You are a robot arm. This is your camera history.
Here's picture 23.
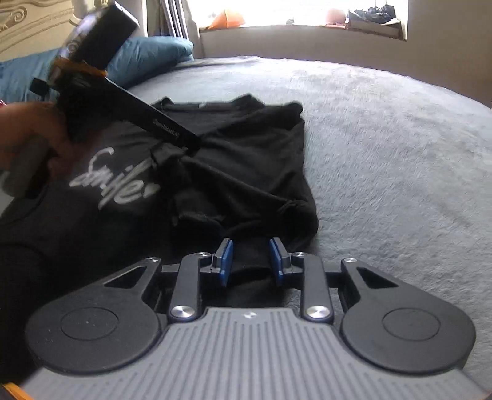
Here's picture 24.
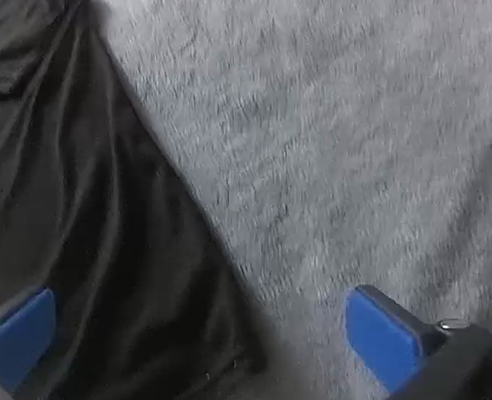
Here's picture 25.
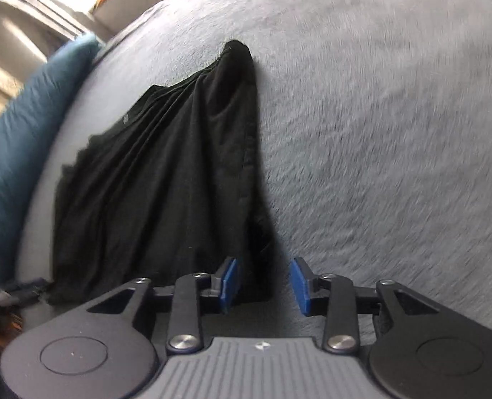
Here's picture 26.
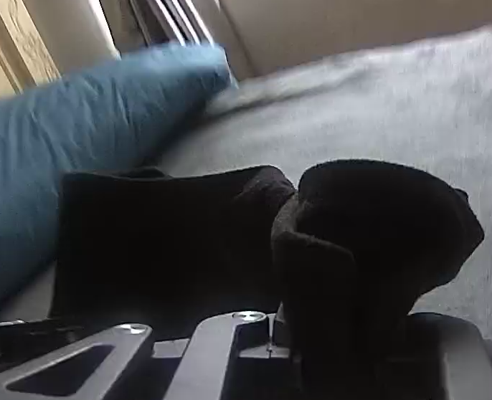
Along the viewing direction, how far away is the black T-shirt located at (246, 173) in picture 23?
7.3 inches.
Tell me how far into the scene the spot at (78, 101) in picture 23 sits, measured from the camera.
5.1 inches.
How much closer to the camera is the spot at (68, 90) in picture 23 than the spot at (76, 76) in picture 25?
21.9 inches.
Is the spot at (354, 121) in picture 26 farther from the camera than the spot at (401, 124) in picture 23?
Yep.
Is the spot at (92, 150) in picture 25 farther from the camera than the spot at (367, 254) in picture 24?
Yep.
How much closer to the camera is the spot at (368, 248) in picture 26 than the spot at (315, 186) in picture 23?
3.7 inches.
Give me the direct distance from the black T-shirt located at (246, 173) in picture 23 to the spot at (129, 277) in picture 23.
5.1 inches.
